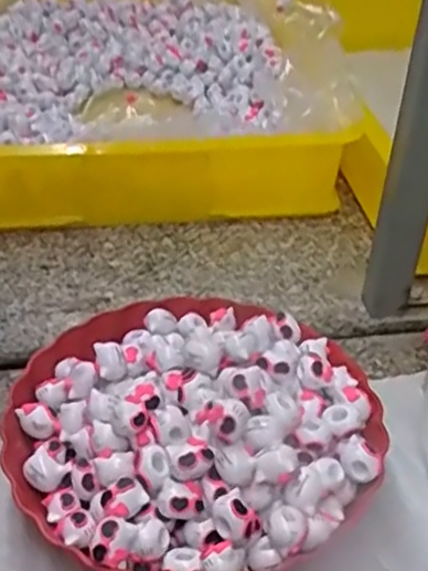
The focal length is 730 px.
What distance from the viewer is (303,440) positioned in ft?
1.490

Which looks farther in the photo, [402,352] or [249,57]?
[249,57]

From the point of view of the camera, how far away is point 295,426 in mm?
453

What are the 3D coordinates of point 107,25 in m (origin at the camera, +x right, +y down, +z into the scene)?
(-0.155, -0.373, 1.089)

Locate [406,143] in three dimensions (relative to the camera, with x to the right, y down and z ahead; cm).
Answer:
(14.1, -10.4, 55.4)

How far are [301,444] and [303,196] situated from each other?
0.355m

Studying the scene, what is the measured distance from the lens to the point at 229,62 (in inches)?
37.42

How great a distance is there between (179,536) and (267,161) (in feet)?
1.292

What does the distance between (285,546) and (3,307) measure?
0.343 metres

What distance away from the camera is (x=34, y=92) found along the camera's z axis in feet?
2.970

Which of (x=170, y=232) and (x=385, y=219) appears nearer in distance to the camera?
(x=385, y=219)

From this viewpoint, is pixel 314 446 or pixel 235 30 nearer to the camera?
pixel 314 446

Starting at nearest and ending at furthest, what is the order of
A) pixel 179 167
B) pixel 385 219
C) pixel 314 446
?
pixel 314 446 < pixel 385 219 < pixel 179 167

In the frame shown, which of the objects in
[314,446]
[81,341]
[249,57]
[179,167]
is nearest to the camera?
[314,446]

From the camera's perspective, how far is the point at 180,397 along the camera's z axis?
478 millimetres

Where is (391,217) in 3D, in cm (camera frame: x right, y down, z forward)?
(14.0, -5.4, 59.5)

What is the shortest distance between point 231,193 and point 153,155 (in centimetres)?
9.6

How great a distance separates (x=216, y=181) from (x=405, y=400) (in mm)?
290

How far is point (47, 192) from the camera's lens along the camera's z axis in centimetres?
70.7

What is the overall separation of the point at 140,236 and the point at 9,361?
195 mm

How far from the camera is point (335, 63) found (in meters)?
0.780

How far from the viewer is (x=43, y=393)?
49.4cm

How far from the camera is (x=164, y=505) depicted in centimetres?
40.8
